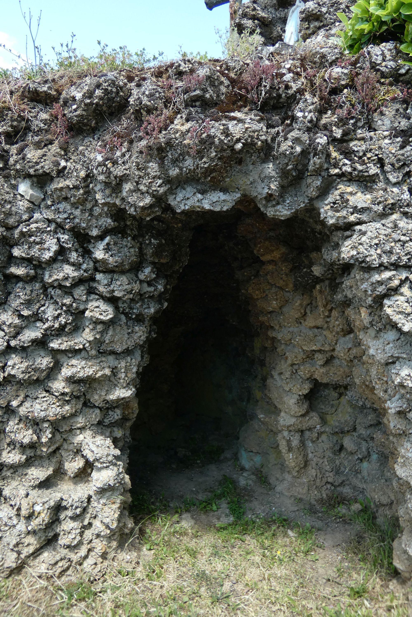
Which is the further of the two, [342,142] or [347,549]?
[347,549]

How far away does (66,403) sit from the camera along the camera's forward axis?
355 cm

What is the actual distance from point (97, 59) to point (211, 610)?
4890 mm

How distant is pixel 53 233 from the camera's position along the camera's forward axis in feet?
11.1

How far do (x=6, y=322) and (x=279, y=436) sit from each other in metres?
3.12

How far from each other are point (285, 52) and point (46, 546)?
4715 millimetres

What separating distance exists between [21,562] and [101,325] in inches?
82.0

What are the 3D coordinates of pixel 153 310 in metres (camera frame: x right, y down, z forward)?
(-0.49, 0.02, 3.77)

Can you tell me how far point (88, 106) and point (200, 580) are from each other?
4.11 m

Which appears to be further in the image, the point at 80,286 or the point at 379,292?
the point at 80,286

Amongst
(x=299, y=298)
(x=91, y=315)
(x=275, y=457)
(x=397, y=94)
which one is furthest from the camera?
(x=275, y=457)

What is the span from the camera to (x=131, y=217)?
3.46 metres

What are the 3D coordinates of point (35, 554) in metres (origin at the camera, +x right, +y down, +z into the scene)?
(-1.45, 2.10, 3.43)

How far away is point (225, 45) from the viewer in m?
4.09

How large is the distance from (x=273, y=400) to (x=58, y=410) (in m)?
2.47

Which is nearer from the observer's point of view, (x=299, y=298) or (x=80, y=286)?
(x=80, y=286)

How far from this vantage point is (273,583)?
11.4 feet

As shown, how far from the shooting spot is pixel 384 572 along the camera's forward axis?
3395 millimetres

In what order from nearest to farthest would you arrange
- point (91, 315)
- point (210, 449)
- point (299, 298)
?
point (91, 315)
point (299, 298)
point (210, 449)

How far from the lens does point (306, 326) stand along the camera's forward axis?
14.0ft

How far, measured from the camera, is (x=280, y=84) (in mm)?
3076

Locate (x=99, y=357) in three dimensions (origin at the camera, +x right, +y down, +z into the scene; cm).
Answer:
(-95, 44, 361)

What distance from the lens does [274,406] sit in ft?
16.2
